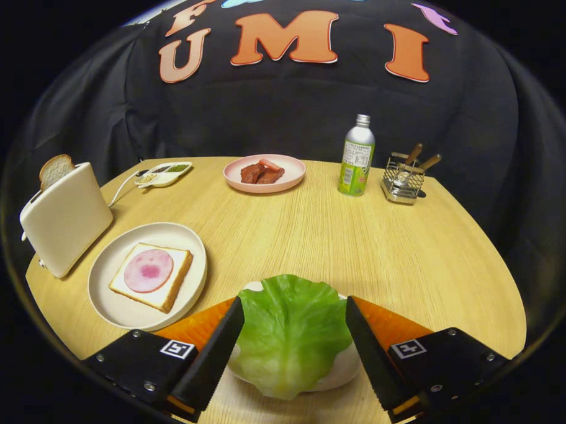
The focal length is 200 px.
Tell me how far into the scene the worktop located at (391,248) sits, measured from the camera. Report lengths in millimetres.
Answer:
287
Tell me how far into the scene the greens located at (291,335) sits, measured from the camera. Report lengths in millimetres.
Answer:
148
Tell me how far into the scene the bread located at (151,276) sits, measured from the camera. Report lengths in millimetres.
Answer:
208
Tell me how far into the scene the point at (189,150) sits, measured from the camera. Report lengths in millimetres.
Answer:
839
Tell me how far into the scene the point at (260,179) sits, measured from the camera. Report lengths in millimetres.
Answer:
461
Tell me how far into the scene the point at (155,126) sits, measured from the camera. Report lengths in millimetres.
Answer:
810
